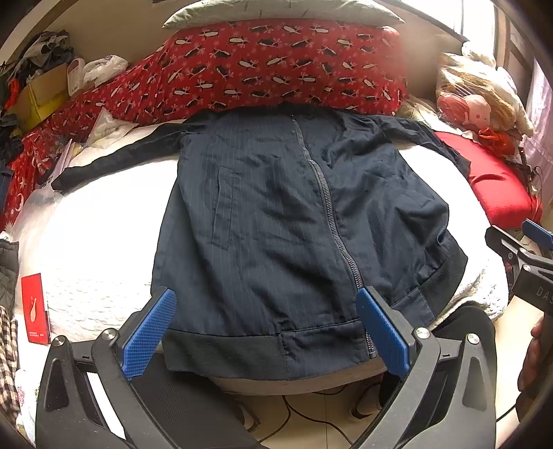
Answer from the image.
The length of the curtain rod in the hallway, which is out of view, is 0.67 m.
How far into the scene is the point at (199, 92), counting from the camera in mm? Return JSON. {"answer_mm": 505}
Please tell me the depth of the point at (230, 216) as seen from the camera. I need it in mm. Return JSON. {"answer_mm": 256}
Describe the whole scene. A dark zip-up garment is spread out on a white bed, with a red patterned cloth and a pale pillow behind it. Plastic bags and other household items are piled around the sides. Black gripper jaws with blue pads reach in from the bottom, and part of another gripper and a hand show at the right edge.
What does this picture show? It shows a dark jacket laid out on a white bed in a cluttered room, with black and blue gripper jaws in front of it.
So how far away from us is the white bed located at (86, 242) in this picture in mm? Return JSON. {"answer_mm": 266}
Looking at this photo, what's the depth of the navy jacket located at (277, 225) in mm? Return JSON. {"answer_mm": 262}
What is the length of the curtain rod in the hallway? The curtain rod in the hallway is 0.67 m long.
